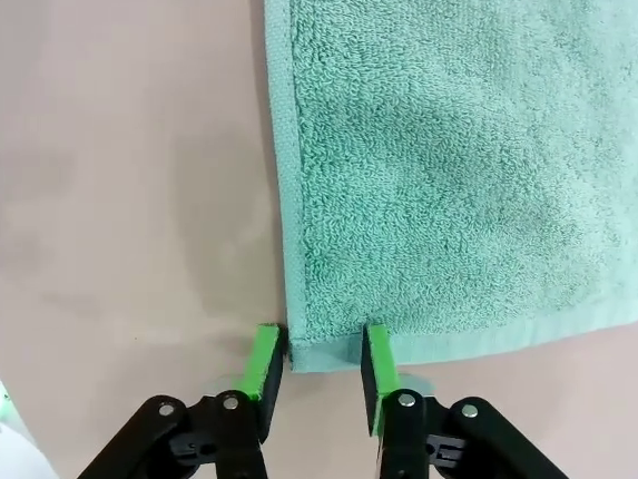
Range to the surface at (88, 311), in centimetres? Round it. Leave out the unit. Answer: 14
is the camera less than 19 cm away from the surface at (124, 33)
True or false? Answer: True.
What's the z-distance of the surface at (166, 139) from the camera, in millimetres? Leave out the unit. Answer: 117
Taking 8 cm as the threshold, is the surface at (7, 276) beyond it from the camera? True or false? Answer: True.
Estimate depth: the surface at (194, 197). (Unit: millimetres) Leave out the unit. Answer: 126
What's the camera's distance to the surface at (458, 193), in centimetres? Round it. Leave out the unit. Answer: 14
